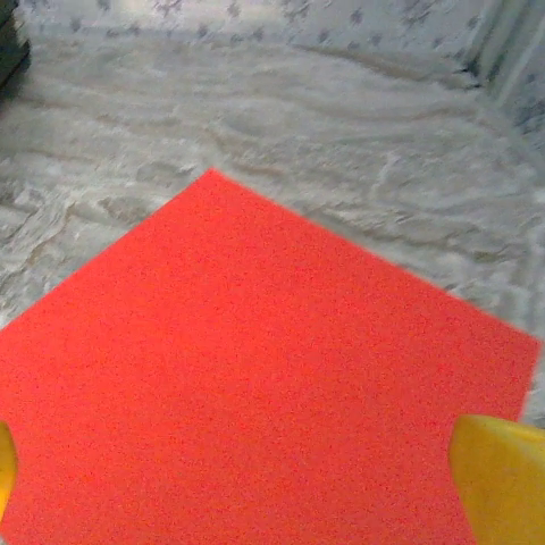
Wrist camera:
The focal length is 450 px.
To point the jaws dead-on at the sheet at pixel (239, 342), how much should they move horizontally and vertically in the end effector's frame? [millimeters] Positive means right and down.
4, 39
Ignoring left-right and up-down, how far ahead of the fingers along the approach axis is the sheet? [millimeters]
95
